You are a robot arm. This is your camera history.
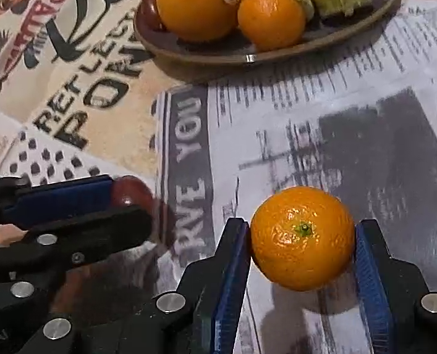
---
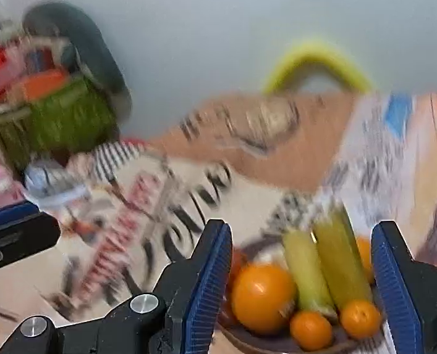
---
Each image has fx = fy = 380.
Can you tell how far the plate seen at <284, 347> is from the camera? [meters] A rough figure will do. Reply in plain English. Close to 0.32 m.
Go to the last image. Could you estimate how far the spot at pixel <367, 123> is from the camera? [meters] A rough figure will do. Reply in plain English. Maybe 0.61 m.
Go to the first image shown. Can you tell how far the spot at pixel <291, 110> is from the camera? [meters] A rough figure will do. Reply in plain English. Roughly 0.20 m.
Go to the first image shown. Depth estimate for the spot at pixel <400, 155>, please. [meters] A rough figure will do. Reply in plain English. Around 0.16 m.
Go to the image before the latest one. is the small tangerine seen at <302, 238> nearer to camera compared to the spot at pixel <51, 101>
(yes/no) Yes.
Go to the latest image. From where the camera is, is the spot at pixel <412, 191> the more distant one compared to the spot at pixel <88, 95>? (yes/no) No.
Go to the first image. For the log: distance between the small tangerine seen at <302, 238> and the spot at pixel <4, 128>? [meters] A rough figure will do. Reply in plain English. Approximately 0.29 m.
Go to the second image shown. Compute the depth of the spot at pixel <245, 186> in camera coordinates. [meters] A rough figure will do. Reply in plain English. Depth: 0.59 m.
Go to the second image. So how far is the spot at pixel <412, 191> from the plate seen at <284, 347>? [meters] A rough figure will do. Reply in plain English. The distance is about 0.27 m.
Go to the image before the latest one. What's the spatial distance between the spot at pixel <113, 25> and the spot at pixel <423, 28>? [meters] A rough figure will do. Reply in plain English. I get 0.25 m.
